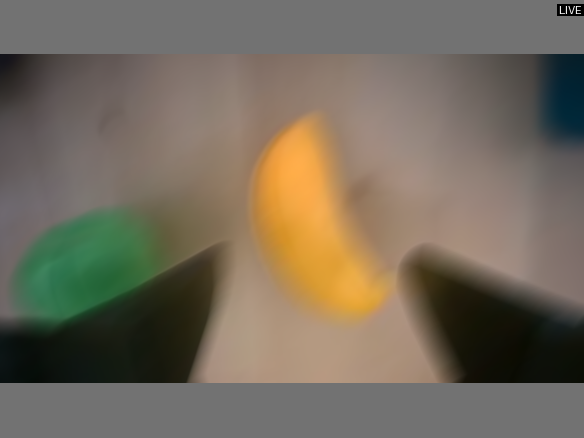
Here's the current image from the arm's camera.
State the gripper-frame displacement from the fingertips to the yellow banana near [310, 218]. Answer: left by 2 millimeters; up by 14 millimeters; forward by 15 millimeters
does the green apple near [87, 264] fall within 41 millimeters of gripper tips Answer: no
